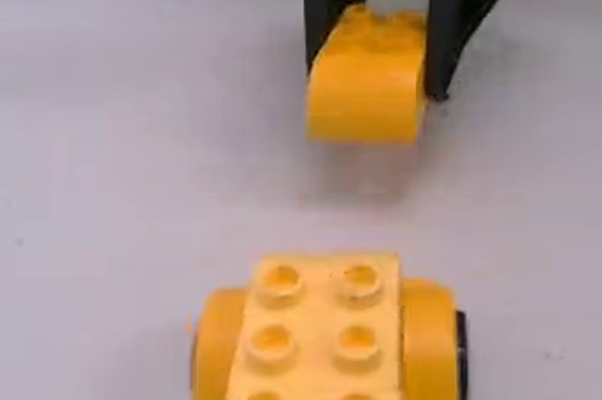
Input: What's the distance from my viewpoint to the yellow block at pixel (365, 99) in cm? Answer in a sentence.
Output: From the viewpoint of this photo, the yellow block at pixel (365, 99) is 19.7 cm away.
Input: Can I get the width of the yellow block at pixel (365, 99) in cm? Answer in a sentence.
Output: A grasp on the yellow block at pixel (365, 99) requires a jaw opening of about 3.3 cm.
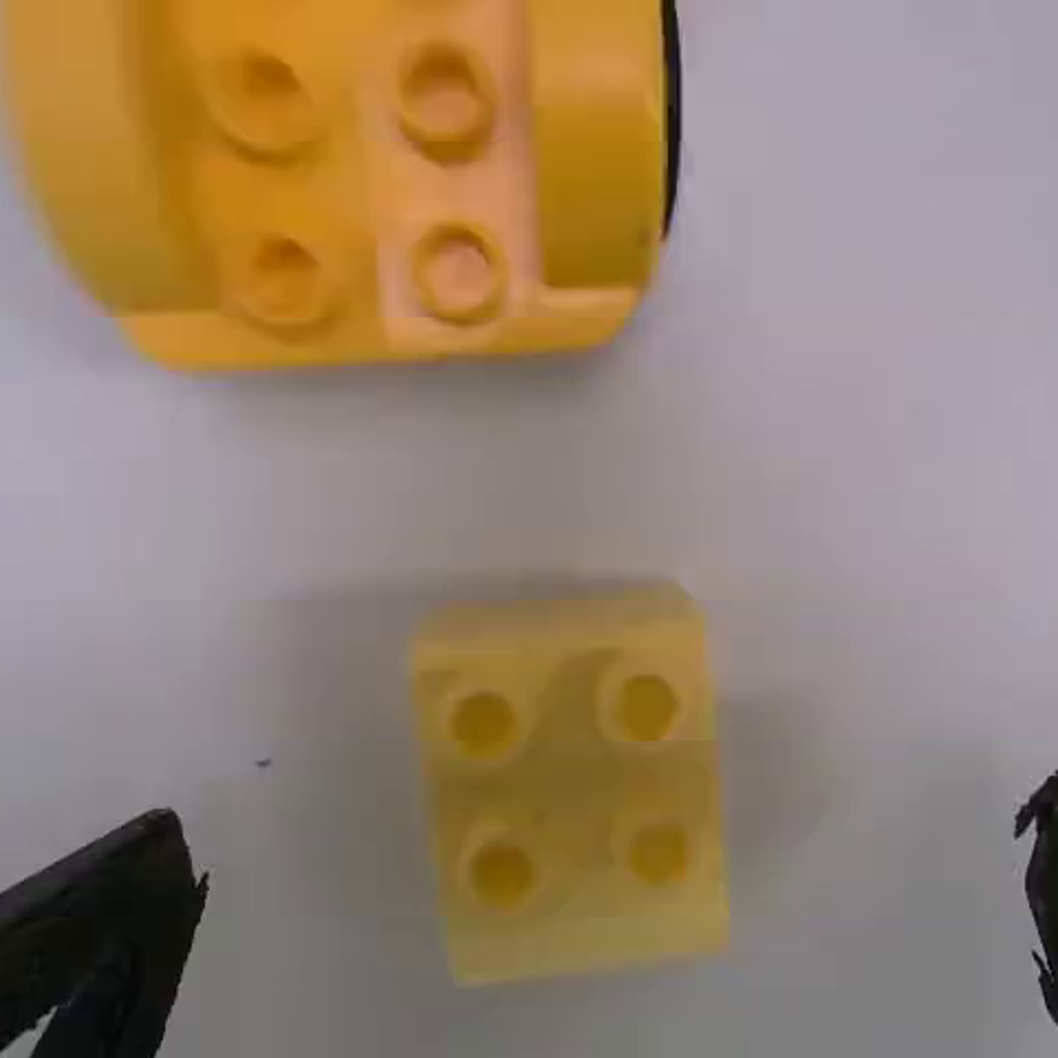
Input: What's the distance from my viewpoint to the block at pixel (567, 710) in cm? Answer in a sentence.
Output: From the viewpoint of this photo, the block at pixel (567, 710) is 8.9 cm away.
Input: Can I get the width of the block at pixel (567, 710) in cm? Answer in a sentence.
Output: A grasp on the block at pixel (567, 710) requires a jaw opening of about 3.1 cm.
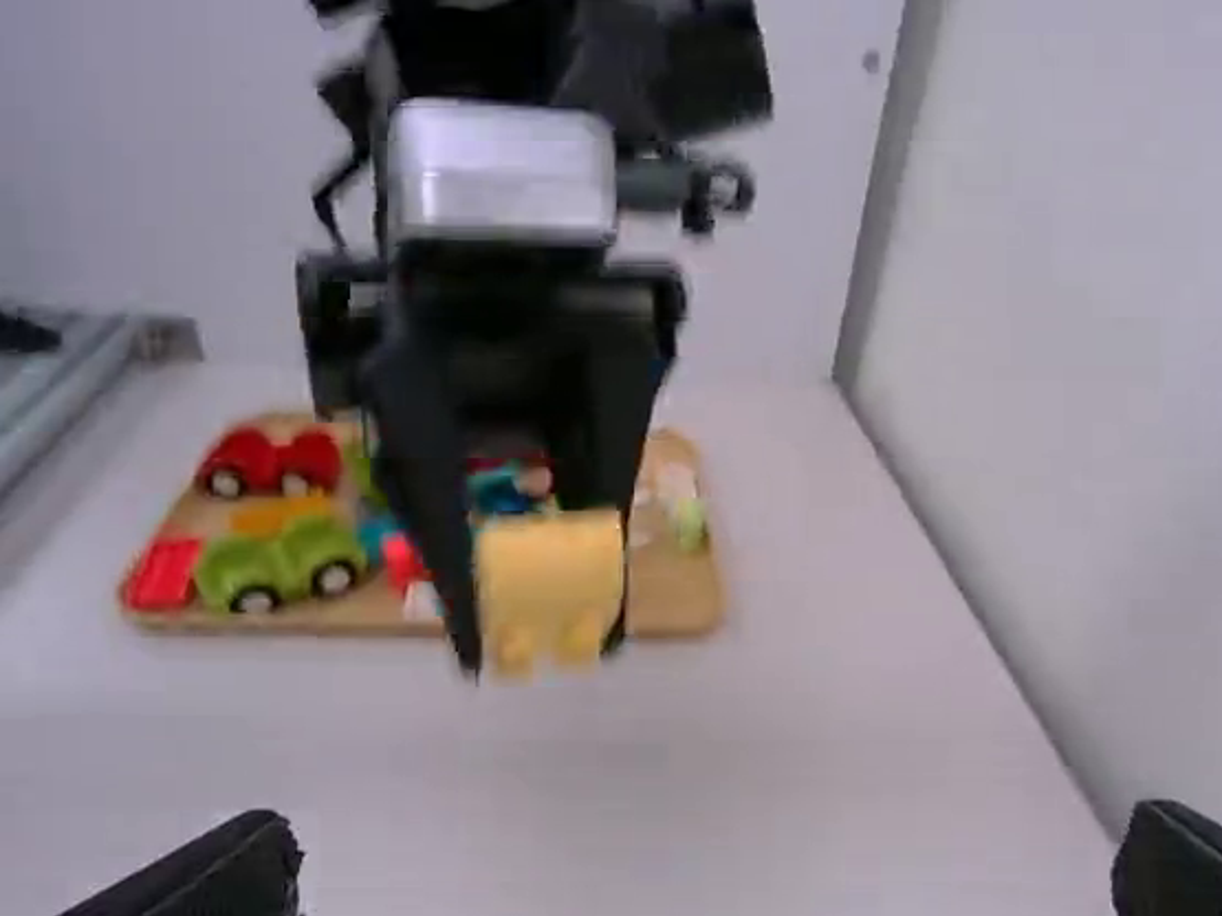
Input: What's the distance from my viewpoint to the yellow block at pixel (551, 573) in cm? Answer in a sentence.
Output: From the viewpoint of this photo, the yellow block at pixel (551, 573) is 19.6 cm away.
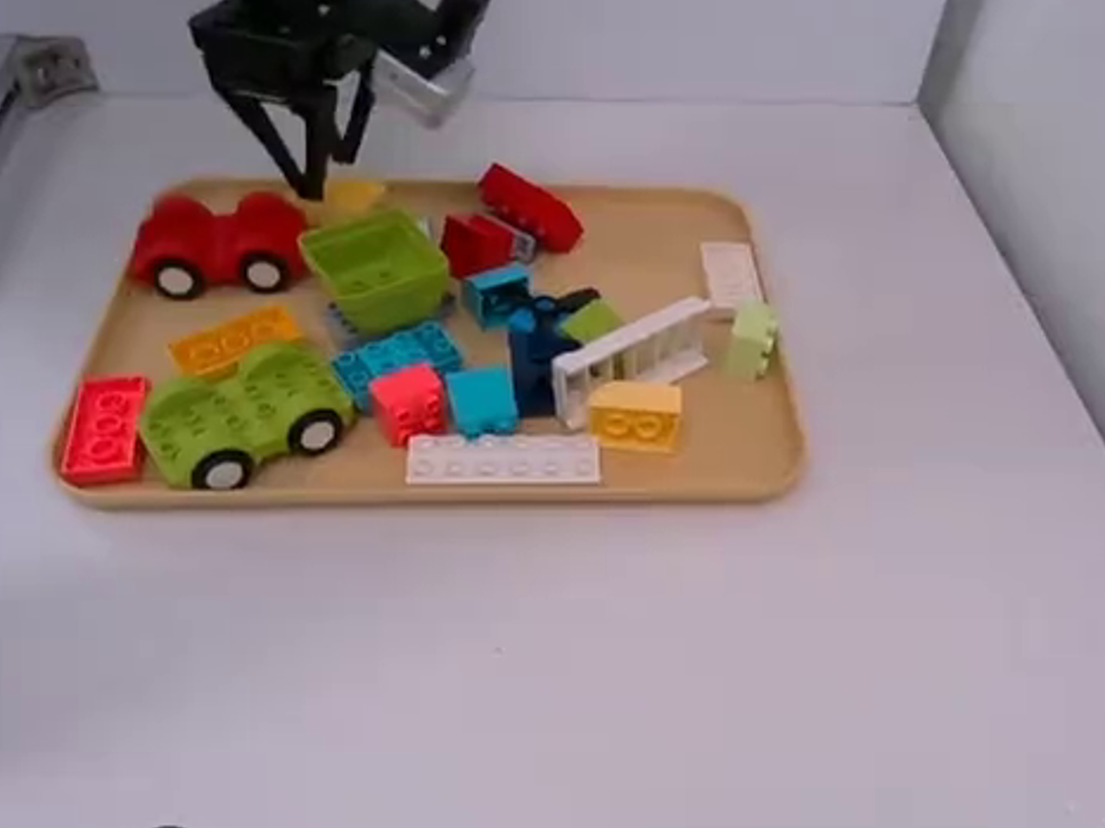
Input: What's the distance from my viewpoint to the yellow block at pixel (634, 416) in cm? Answer in a sentence.
Output: From the viewpoint of this photo, the yellow block at pixel (634, 416) is 48.1 cm away.
